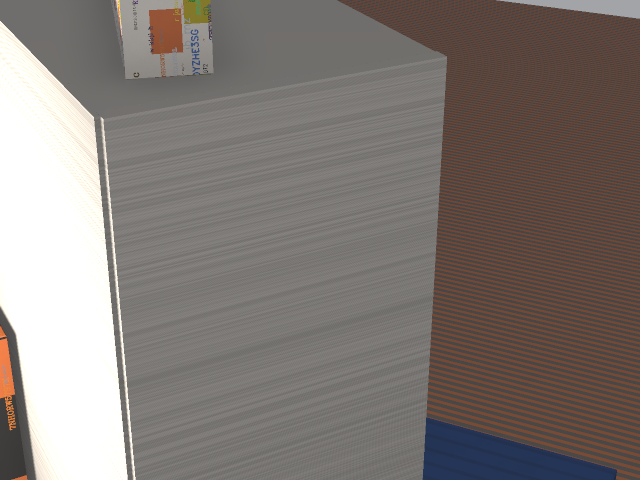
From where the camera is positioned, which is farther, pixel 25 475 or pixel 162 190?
pixel 25 475

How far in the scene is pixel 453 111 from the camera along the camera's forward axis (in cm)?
423.6

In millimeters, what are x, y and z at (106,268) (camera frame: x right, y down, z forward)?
(-130, 17, 707)

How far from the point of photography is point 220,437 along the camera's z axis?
0.795 metres

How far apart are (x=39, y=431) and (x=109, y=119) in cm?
47.7

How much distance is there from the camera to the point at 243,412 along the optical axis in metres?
0.796

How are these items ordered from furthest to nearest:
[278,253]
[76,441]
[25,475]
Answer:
[25,475], [76,441], [278,253]

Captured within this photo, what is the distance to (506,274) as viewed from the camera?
10.397 ft

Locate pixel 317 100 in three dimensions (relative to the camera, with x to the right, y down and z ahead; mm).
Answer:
(-2, -87, 718)

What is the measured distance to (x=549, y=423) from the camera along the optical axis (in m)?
2.576

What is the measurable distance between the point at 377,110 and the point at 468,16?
4670 millimetres

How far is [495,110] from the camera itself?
4.247 metres

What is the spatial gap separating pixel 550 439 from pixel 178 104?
2008mm

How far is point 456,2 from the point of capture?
5470 millimetres

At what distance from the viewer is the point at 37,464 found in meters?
1.094

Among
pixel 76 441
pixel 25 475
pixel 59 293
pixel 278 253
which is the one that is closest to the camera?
pixel 278 253

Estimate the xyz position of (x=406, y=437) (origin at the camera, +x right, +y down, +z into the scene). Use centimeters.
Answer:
(6.6, 15.1, 88.5)

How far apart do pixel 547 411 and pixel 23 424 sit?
1712mm

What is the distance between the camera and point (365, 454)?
2.859 ft

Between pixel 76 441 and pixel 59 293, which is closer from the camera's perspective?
pixel 59 293

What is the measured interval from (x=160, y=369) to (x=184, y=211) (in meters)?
0.111

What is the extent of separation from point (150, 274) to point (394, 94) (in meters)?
0.193

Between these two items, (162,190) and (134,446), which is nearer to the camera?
(162,190)
